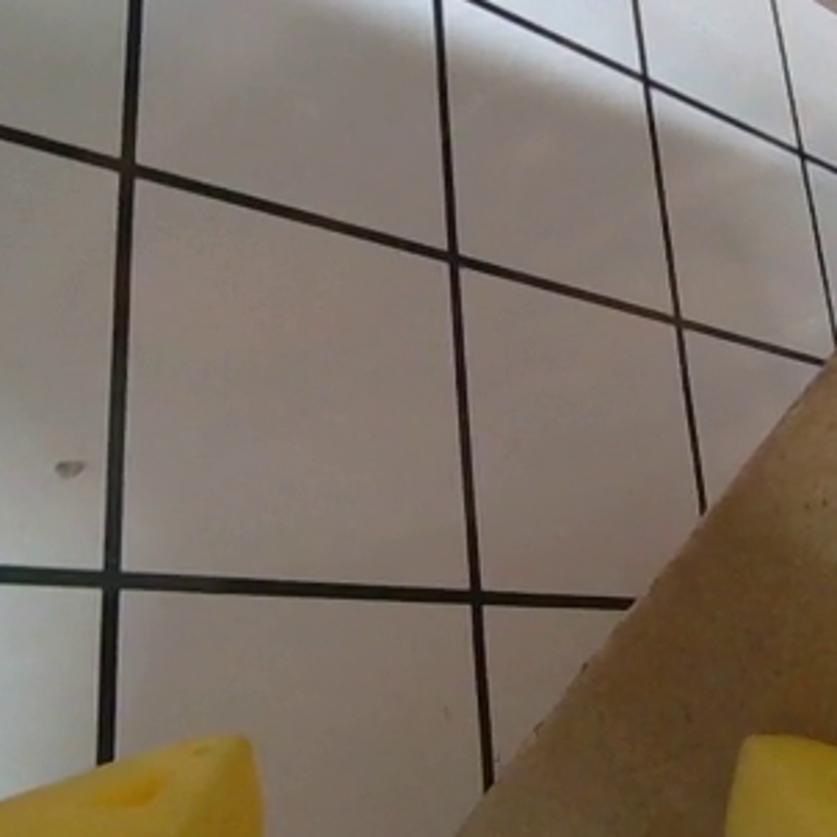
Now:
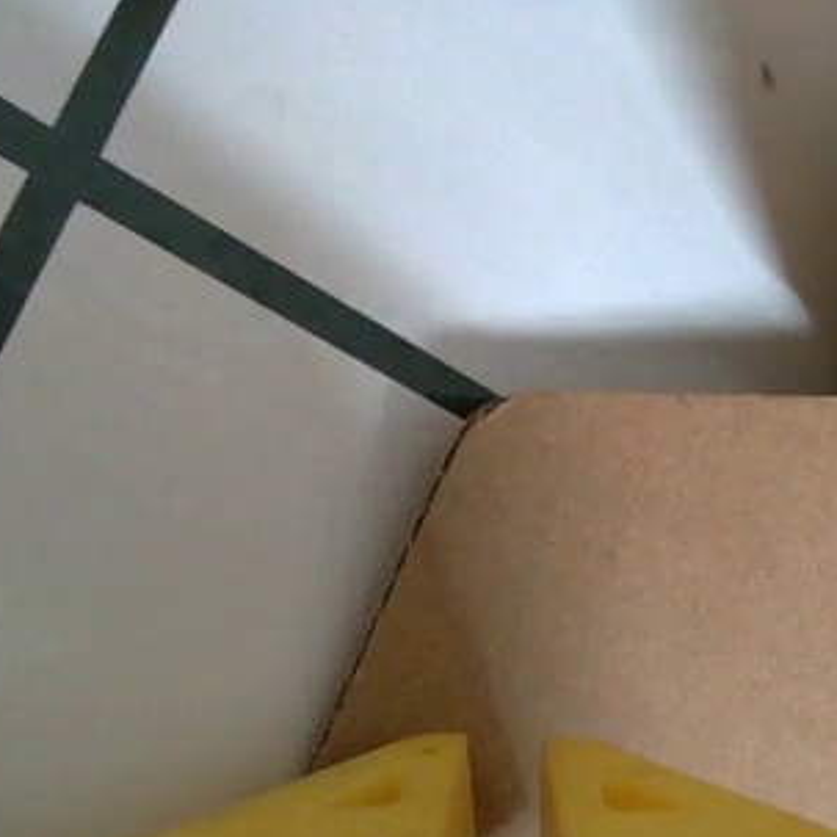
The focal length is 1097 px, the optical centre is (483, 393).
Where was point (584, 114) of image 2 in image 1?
out of view
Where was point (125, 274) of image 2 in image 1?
out of view
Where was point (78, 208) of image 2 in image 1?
out of view
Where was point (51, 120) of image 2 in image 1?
out of view
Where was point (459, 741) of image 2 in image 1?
on the gripper
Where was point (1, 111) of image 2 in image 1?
out of view
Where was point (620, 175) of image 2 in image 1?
out of view
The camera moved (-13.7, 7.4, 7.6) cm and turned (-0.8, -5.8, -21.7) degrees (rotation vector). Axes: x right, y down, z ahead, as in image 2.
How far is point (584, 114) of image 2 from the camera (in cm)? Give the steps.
Match in image 1: out of view, so can't triangulate
Depth by eye ≈ 11.6 cm
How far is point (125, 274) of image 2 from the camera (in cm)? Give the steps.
Match in image 1: out of view, so can't triangulate
Depth by eye ≈ 8.4 cm
